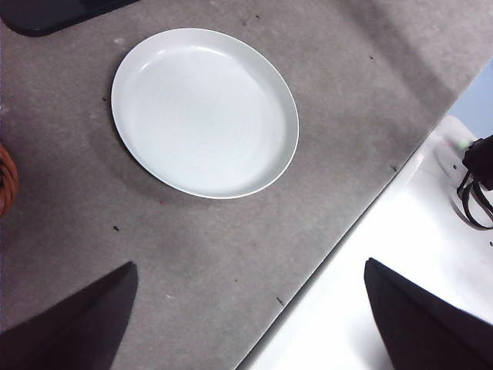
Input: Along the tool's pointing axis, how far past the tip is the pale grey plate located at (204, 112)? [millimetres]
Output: 256 mm
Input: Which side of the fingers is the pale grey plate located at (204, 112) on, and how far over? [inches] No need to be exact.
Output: left by 2 in
